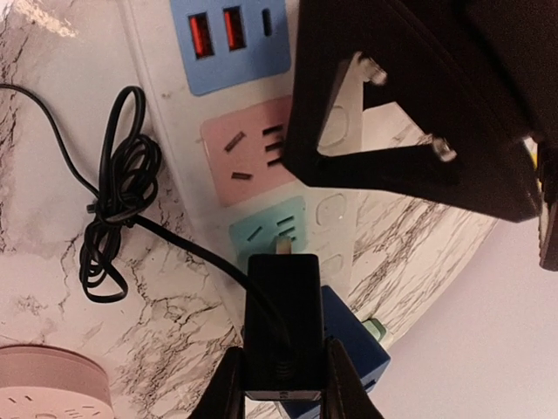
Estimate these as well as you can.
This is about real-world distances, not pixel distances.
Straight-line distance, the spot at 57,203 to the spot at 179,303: 4 inches.
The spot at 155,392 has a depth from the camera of 8 inches.
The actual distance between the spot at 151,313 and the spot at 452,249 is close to 15 inches.
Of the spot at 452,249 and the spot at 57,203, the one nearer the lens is the spot at 57,203.
